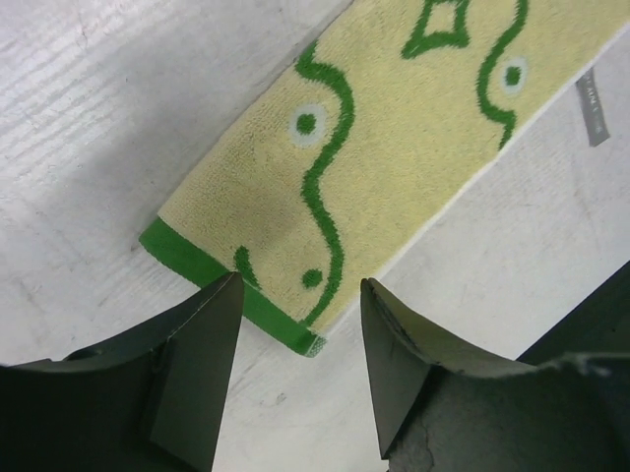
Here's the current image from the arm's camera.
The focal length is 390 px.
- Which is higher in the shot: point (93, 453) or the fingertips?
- The fingertips are higher in the shot.
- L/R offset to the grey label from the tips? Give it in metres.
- Approximately 0.179 m to the right.
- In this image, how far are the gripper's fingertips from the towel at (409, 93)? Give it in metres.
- I'd put it at 0.117 m.
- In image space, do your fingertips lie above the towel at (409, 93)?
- No.
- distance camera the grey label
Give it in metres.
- 0.244 m or so.
